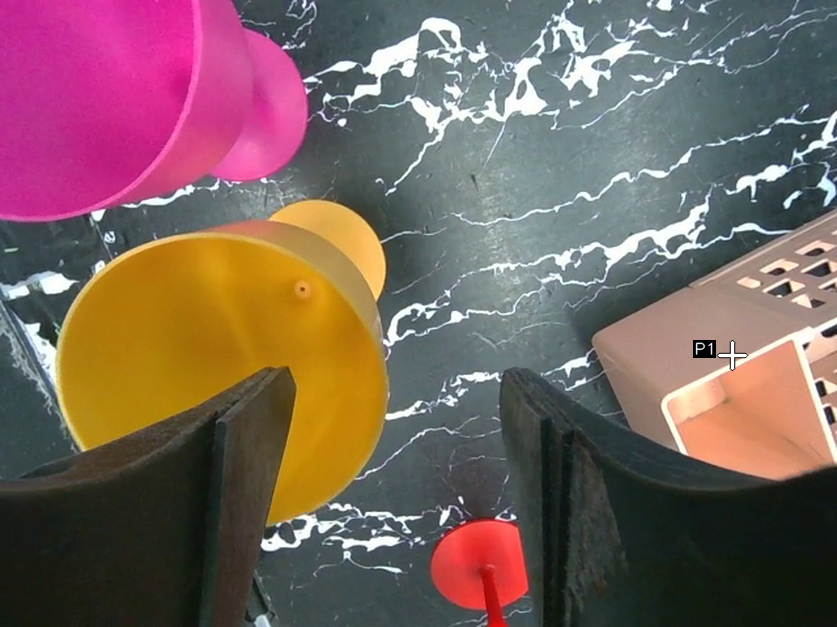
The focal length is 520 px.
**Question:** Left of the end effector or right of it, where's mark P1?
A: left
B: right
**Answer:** B

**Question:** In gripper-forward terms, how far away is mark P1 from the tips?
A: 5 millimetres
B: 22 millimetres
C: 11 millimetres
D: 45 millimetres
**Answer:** D

